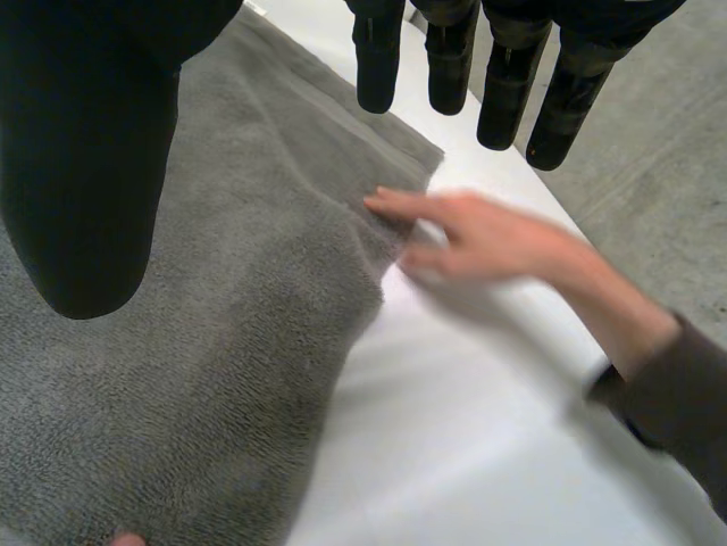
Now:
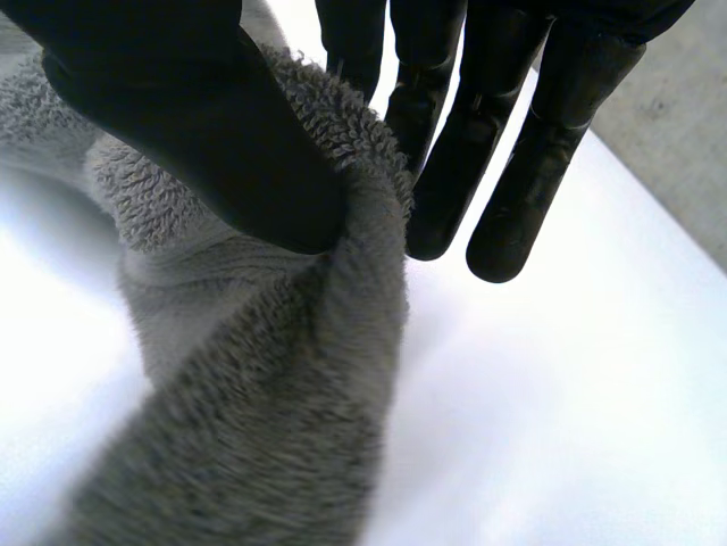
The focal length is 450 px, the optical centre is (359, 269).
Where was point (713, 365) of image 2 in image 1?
out of view
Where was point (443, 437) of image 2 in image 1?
out of view
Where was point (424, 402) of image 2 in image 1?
out of view
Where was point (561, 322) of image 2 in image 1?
out of view
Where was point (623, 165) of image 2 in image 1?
hidden
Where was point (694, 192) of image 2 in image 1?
out of view
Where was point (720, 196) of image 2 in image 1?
out of view
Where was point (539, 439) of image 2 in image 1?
out of view
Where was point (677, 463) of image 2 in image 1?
out of view
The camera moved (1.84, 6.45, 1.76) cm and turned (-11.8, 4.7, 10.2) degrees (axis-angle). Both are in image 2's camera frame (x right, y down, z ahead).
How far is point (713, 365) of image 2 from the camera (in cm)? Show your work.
Same point in image 1: out of view, so can't triangulate
Depth by eye ≈ 43.0 cm
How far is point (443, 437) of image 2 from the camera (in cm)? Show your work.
Same point in image 1: out of view, so can't triangulate
Depth by eye ≈ 25.6 cm
